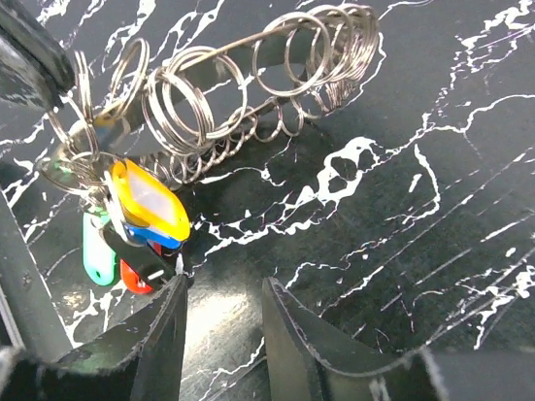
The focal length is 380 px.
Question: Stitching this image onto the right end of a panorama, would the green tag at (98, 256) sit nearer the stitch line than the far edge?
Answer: yes

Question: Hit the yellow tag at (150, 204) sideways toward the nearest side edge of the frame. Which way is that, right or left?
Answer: left

